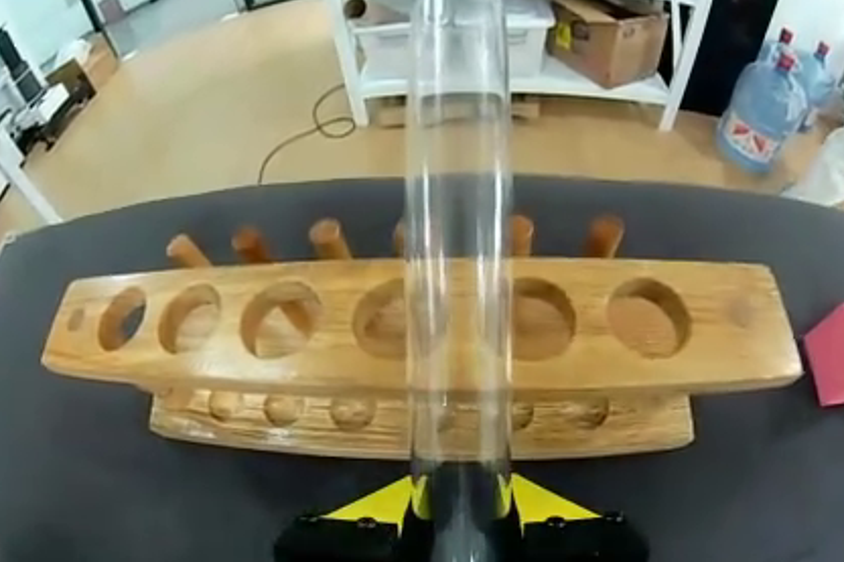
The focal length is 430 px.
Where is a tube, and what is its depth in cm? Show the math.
Pixel: (457, 96)
Opposite edges: (408, 368), (510, 368)
Size in the image = 510 - 408 = 102 px
Physical size ~ 2.1 cm
Depth = focal length * physical size / size in the image = 430 * 2.1 / 102 = 8.9 cm
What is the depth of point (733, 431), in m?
0.166
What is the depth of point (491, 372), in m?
0.087
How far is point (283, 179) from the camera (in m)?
1.323
